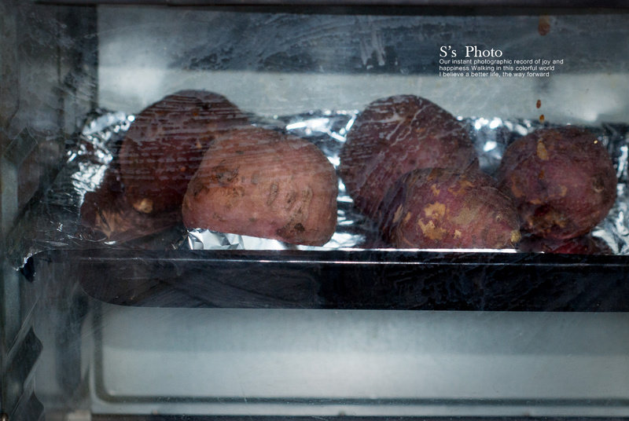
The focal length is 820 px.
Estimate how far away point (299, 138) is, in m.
0.45
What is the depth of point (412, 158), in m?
0.46
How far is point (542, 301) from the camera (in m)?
0.42
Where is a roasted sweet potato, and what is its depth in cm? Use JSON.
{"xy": [264, 188], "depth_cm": 45.0}
